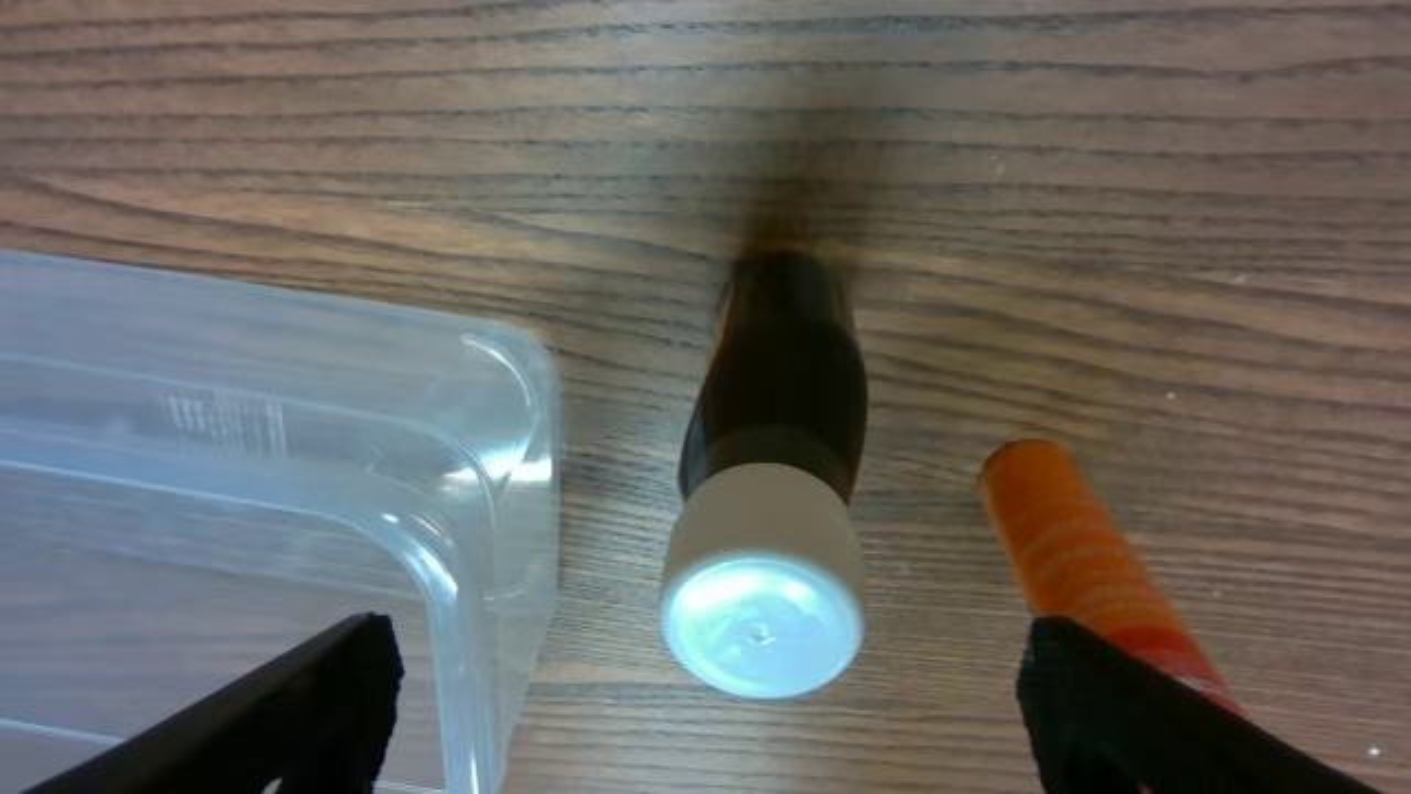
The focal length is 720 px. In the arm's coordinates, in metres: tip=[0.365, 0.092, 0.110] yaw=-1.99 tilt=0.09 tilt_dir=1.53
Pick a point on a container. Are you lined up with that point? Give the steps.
Container: at (281, 453)
Where the gripper would land: (701, 624)
Offset right in the picture: about -0.150 m
Offset up in the picture: about -0.049 m, ignoring height (the point only appears above the landing spot because of the viewpoint)
Picture right, in the arm's axes = (cos(yaw), sin(yaw)) = (cos(-1.99), sin(-1.99)) = (-0.407, -0.913)
Picture up, in the arm's axes = (-sin(yaw), cos(yaw)) = (0.913, -0.407)
Move = offset right * picture right + offset up * picture up = -0.150 * (-0.407, -0.913) + (-0.049) * (0.913, -0.407) = (0.016, 0.157) m
Target = tip + move = (0.365, 0.092) + (0.016, 0.157) = (0.381, 0.249) m
Distance to move = sqrt(0.016^2 + 0.157^2) = 0.158 m
Lined up (within 0.02 m)? 0.158 >= 0.02, so no
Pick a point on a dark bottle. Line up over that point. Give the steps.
Dark bottle: at (761, 581)
Where the gripper would land: (701, 624)
Offset right in the picture: about 0.008 m
Offset up in the picture: about 0.008 m
Picture right, in the arm's axes = (cos(yaw), sin(yaw)) = (cos(-1.99), sin(-1.99)) = (-0.407, -0.913)
Picture up, in the arm's axes = (-sin(yaw), cos(yaw)) = (0.913, -0.407)
Move = offset right * picture right + offset up * picture up = 0.008 * (-0.407, -0.913) + 0.008 * (0.913, -0.407) = (0.004, -0.011) m
Target = tip + move = (0.365, 0.092) + (0.004, -0.011) = (0.369, 0.081) m
Distance to move = sqrt(0.004^2 + (-0.011)^2) = 0.012 m
Already lined up (within 0.02 m)? 0.012 < 0.02, so yes
